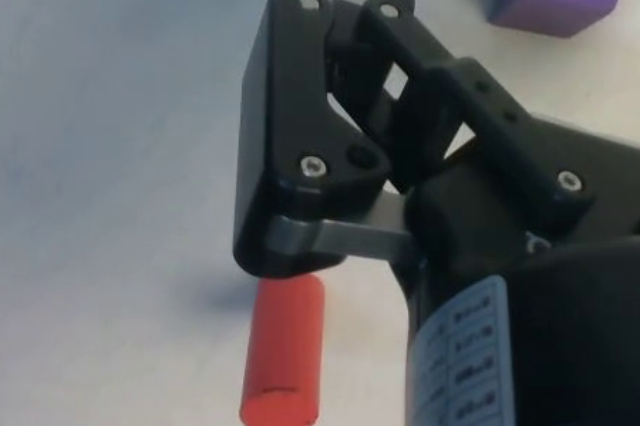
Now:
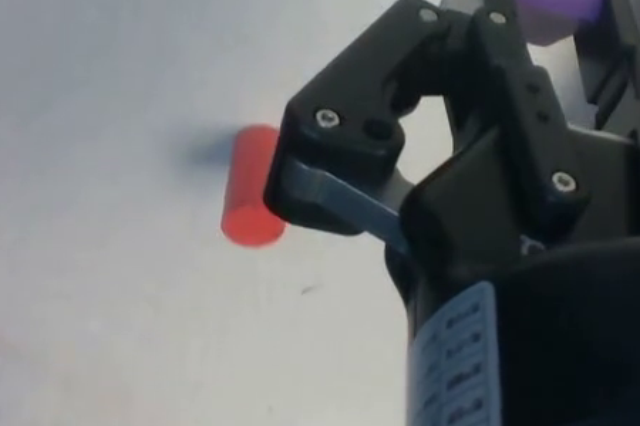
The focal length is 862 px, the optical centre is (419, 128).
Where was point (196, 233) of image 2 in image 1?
[204, 378]
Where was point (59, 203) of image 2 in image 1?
[42, 343]
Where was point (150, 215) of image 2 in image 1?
[150, 358]
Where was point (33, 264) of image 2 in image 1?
[9, 404]
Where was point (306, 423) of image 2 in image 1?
out of view
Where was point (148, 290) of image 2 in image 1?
out of view
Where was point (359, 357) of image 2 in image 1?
out of view
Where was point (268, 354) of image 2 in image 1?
out of view
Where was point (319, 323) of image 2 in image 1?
out of view
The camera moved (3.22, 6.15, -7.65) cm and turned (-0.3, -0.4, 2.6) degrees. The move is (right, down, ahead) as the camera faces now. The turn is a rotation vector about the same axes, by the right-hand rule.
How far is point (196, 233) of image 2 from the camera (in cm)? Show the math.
Same point in image 1: (204, 378)
Lens distortion: small
Without the rotation = (204, 378) rotated by (0.3, 0.4, -2.6) degrees = (222, 382)
Disparity in y = 382 - 233 = 149 px
Pixels from centre = 382 - 128 = 254 px
Depth = (focal length * move down - pixels from centre * move ahead) / disparity = (862 * 6.15 - 254 * (-7.65)) / 149 = (5301.3 - (-1943.1)) / 149 = 7244.4 / 149 = 48.6 cm
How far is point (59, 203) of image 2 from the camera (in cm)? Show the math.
Same point in image 1: (42, 343)
Lens distortion: small
Without the rotation = (42, 343) rotated by (0.3, 0.4, -2.6) degrees = (60, 354)
Disparity in y = 354 - 203 = 151 px
Pixels from centre = 354 - 128 = 226 px
Depth = (focal length * move down - pixels from centre * move ahead) / disparity = (862 * 6.15 - 226 * (-7.65)) / 151 = (5301.3 - (-1728.9)) / 151 = 7030.2 / 151 = 46.6 cm
